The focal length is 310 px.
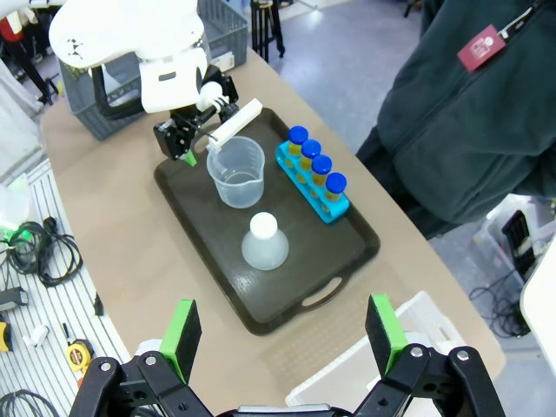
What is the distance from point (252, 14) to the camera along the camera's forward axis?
127.4cm

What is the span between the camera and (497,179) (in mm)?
482

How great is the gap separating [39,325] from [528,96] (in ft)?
3.591

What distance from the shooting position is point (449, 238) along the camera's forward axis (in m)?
1.519

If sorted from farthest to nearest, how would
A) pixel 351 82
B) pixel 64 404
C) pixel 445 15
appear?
pixel 351 82 → pixel 64 404 → pixel 445 15

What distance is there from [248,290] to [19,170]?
2000 mm

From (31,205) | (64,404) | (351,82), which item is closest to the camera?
(64,404)

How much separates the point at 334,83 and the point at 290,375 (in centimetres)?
180.5

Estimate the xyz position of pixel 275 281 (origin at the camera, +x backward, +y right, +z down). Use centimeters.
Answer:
(-55.3, -0.5, 11.9)

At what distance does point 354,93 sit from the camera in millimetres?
1863

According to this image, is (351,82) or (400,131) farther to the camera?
(351,82)

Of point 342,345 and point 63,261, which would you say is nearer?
point 342,345

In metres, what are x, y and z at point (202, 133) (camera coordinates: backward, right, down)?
(-0.622, -0.156, -0.166)

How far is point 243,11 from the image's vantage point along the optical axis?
2020 millimetres

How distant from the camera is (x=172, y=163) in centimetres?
61.6

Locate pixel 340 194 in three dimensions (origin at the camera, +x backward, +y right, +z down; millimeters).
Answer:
(-547, 108, -35)

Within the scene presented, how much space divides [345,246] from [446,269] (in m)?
0.218

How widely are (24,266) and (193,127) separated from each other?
68.0 centimetres

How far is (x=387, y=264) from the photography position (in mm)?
570

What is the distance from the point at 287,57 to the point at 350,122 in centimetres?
65.2

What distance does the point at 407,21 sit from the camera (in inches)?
88.03

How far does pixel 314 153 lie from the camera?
515 mm

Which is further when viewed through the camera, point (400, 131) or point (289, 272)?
point (400, 131)
